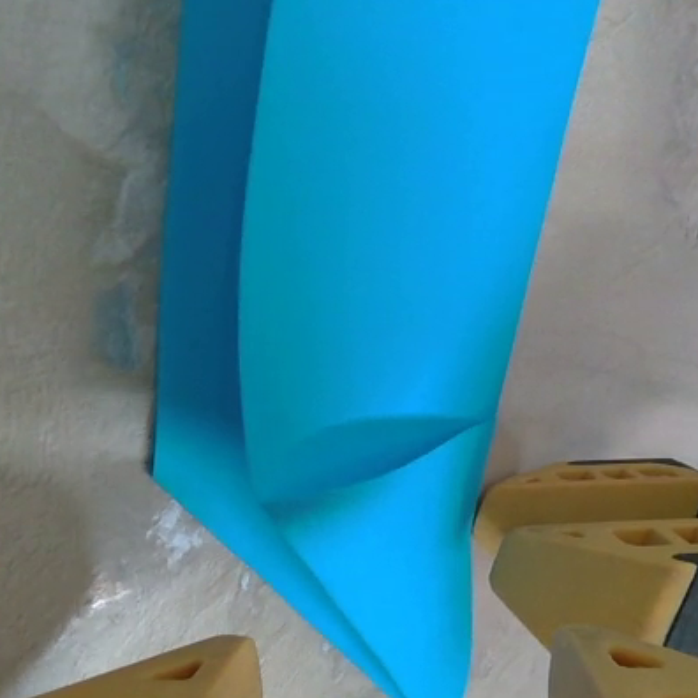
Report fingertip-to-blue paper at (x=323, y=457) range. [inches]
1.5
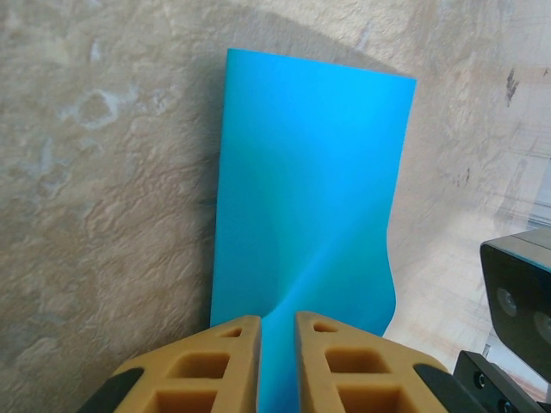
Report fingertip-to-blue paper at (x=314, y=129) range. [inches]
2.2
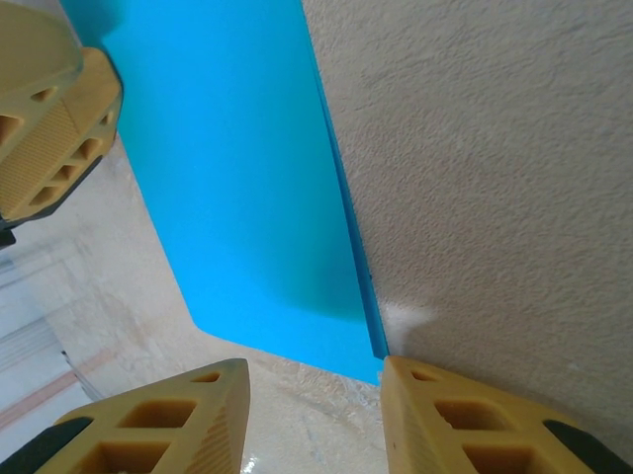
Report fingertip-to-blue sheet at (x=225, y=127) range. [inches]
2.6
